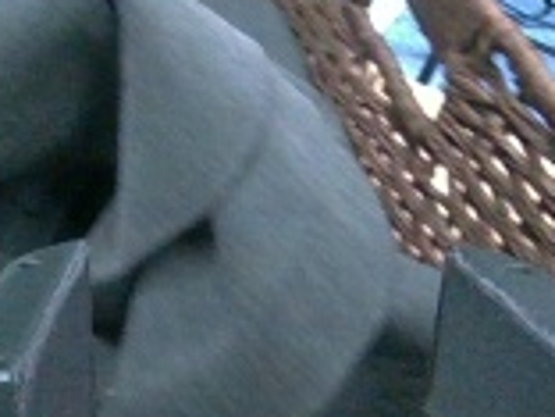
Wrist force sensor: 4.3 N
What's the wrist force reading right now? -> The wrist force sensor reads 4.3 N.
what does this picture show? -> A close-up, slightly blurry view of folded grey fabric between two gripper fingers, with brown wickerwork behind it.
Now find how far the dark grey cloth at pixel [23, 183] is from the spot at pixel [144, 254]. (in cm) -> 4.4 cm
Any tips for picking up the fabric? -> Pinch a raised fold and lift slowly.
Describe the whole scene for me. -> A crumpled grey cloth fills most of the view, with dark gaps between its folds. Behind it at the upper right is a brown woven surface, like wicker, with bright light and some blue showing through and past it. Two dark gripper fingers show at the lower left and lower right.
